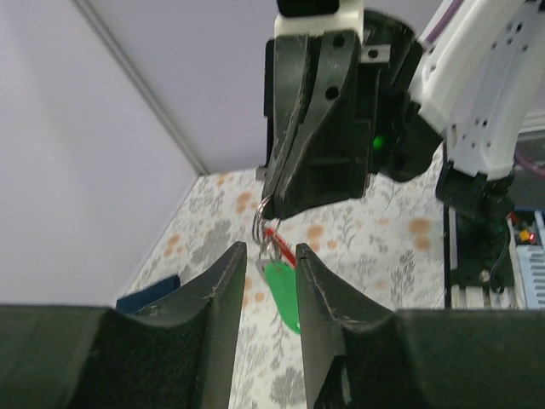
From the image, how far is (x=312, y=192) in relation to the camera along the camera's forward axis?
0.181 metres

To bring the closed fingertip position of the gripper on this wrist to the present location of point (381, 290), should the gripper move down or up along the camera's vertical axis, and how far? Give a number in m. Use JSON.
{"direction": "down", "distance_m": 0.115}

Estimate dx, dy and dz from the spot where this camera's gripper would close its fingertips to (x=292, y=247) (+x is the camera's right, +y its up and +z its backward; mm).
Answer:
(41, -61, -536)

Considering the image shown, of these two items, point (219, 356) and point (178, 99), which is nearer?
point (219, 356)

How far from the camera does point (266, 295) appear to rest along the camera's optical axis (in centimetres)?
63.0

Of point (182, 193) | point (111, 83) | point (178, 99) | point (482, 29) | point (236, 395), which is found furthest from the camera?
point (182, 193)

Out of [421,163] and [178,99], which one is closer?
[421,163]

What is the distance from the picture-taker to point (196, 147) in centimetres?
104.4

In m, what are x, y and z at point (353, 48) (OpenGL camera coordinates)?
(0.044, 0.089, -0.183)

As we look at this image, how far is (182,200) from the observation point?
3.371 feet

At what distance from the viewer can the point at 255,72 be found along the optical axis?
793 mm

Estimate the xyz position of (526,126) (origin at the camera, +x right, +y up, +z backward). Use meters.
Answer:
(0.502, 0.164, -0.651)

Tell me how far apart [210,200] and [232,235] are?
0.191m

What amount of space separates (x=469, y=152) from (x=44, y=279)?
0.805 metres

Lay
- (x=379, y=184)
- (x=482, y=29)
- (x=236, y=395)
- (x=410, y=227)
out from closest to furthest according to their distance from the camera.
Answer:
(x=482, y=29)
(x=236, y=395)
(x=410, y=227)
(x=379, y=184)

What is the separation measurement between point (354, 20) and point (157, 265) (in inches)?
30.29

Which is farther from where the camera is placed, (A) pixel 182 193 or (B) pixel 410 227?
(A) pixel 182 193

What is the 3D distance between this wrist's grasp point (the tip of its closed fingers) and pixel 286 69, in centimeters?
11.0

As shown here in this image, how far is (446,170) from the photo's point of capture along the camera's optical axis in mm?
465

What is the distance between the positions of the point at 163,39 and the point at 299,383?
0.801 metres

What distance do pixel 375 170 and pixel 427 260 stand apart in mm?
299

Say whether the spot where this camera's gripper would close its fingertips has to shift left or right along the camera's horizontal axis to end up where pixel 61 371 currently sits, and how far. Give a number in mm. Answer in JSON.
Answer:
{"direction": "left", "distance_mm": 16}

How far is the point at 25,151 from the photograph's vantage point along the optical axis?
0.663 m

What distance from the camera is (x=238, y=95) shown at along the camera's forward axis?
0.854m

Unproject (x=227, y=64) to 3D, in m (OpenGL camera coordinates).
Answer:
(-0.113, 0.351, -0.800)

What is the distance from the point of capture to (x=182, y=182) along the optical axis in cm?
103.8

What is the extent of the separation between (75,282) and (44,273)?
2.76 inches
